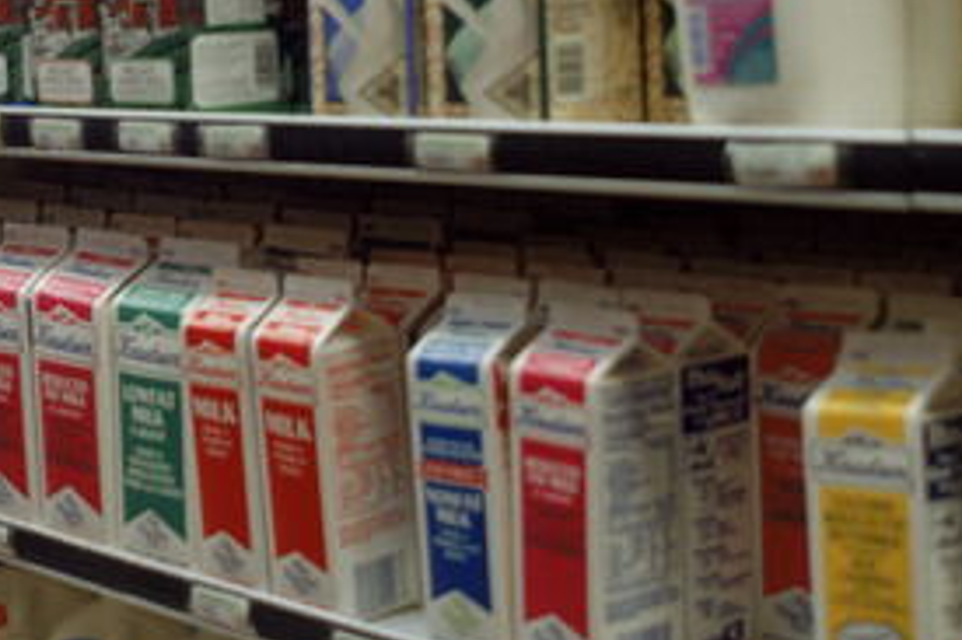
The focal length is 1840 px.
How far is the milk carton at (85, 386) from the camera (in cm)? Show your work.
Opposite edges: (97, 230), (59, 531)
Real span ≈ 36.9 cm
Apparent span = sqrt((97 - 59)^2 + (531 - 230)^2) = 303 px
Depth = focal length * real span / apparent span = 1840 * 36.9 / 303 = 224.1 cm
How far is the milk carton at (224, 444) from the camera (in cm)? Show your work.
Opposite edges: (236, 266), (222, 579)
Real span ≈ 34.7 cm
Apparent span = sqrt((236 - 222)^2 + (579 - 266)^2) = 313 px
Depth = focal length * real span / apparent span = 1840 * 34.7 / 313 = 204.0 cm
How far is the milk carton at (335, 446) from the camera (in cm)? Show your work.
Opposite edges: (322, 275), (345, 615)
Real span ≈ 36.0 cm
Apparent span = sqrt((345 - 322)^2 + (615 - 275)^2) = 341 px
Depth = focal length * real span / apparent span = 1840 * 36.0 / 341 = 194.3 cm
